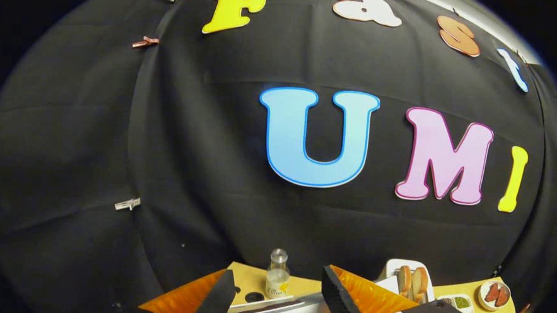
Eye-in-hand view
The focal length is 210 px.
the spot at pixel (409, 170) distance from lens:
48.7 cm
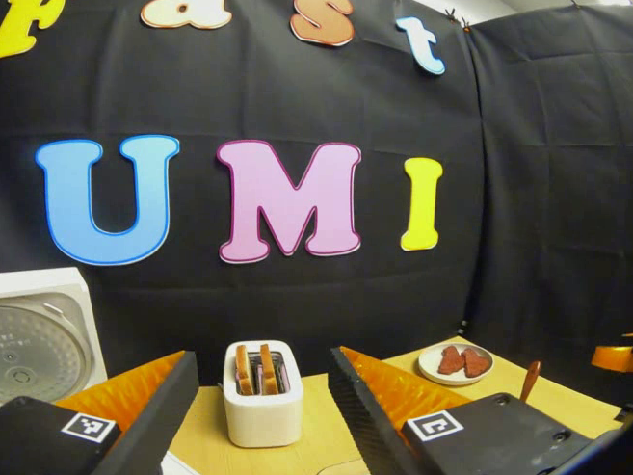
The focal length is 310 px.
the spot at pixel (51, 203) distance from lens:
46.7 cm
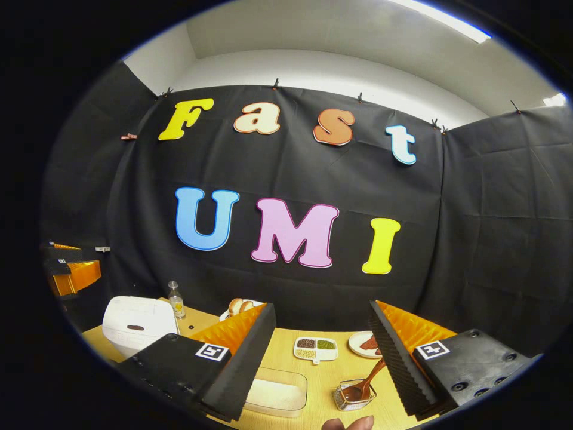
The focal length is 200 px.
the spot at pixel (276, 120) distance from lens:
88.1 cm
